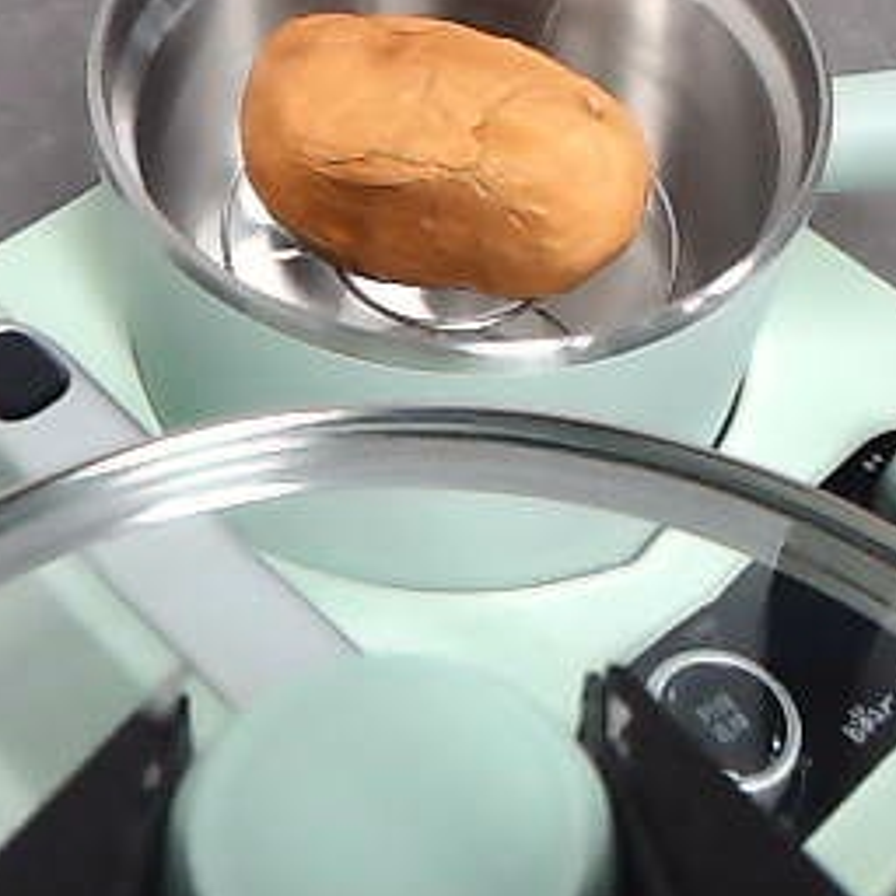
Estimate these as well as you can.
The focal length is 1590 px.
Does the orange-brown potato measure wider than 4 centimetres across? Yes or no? Yes.
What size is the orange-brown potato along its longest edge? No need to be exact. 9 centimetres.
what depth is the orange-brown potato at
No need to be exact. 33 centimetres.
